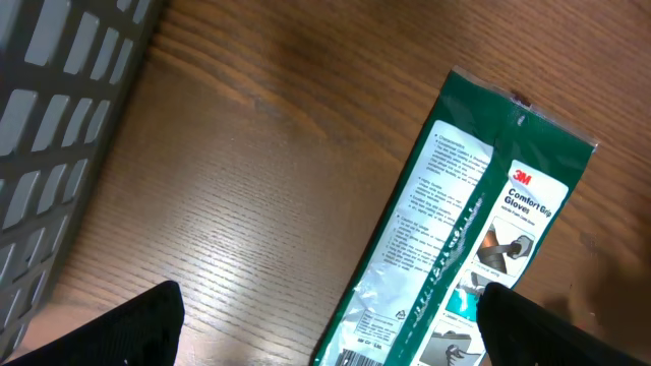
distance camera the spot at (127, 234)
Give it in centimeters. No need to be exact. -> 24 cm
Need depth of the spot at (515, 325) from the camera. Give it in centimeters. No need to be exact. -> 7 cm
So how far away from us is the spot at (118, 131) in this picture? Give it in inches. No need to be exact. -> 9 in
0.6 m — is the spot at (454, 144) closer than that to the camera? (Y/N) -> Y
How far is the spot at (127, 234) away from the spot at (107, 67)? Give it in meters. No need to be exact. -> 0.13 m
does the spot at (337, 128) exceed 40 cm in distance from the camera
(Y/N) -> N
